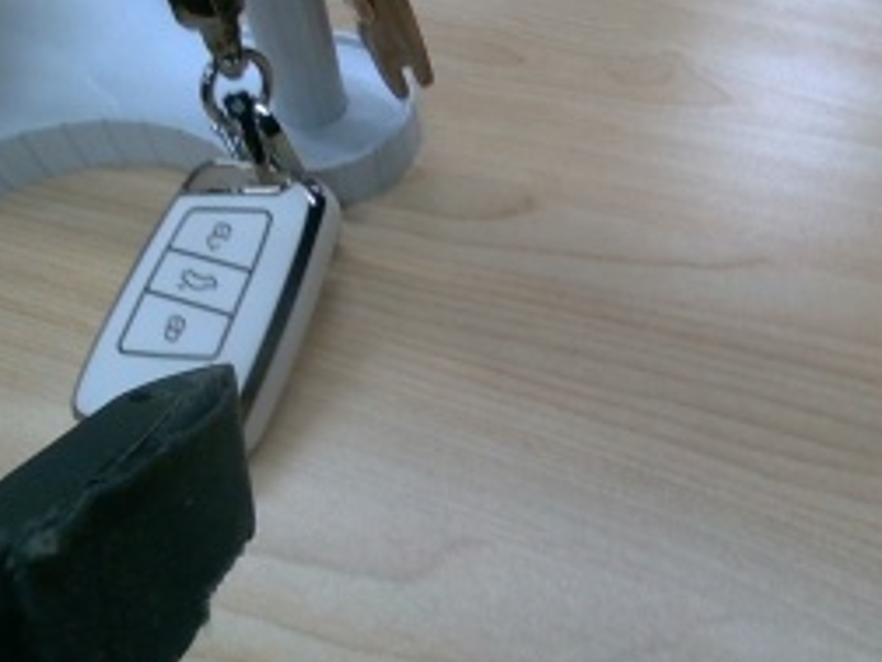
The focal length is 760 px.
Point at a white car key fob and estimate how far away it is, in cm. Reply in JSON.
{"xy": [218, 299], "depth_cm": 16.0}
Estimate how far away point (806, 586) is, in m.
0.160
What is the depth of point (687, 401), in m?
0.182
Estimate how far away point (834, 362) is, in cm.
19.0
